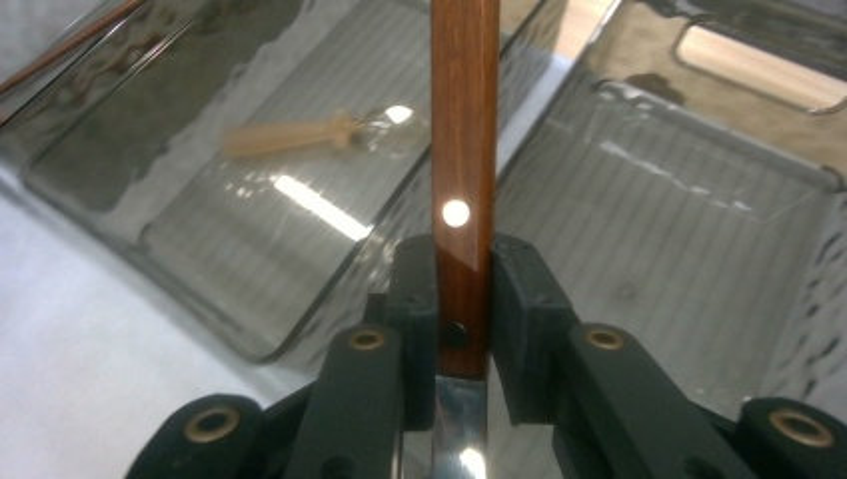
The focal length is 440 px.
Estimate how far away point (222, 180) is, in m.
0.272
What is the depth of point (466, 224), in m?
0.084
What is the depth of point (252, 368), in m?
0.230
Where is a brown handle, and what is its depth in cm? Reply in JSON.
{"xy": [456, 50], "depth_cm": 7.8}
